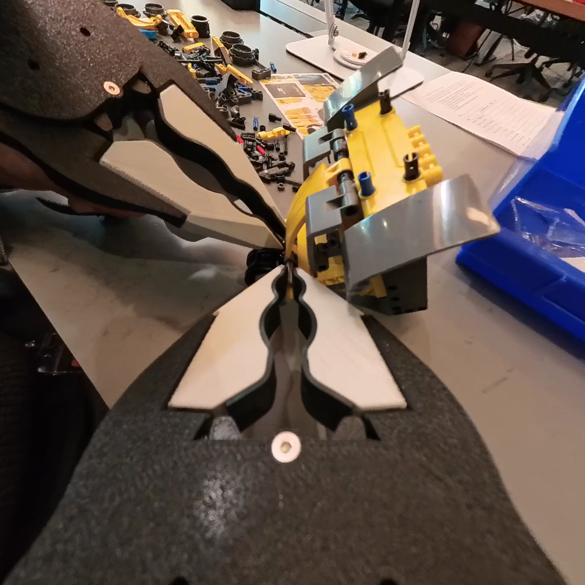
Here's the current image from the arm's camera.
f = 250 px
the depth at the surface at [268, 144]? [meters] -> 0.281 m
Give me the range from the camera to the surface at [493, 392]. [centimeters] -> 17.4 cm
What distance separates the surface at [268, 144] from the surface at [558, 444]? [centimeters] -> 35.8 cm
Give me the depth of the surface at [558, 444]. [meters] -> 0.162 m
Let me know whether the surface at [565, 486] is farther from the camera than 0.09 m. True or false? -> True
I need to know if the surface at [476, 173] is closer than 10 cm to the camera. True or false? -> False
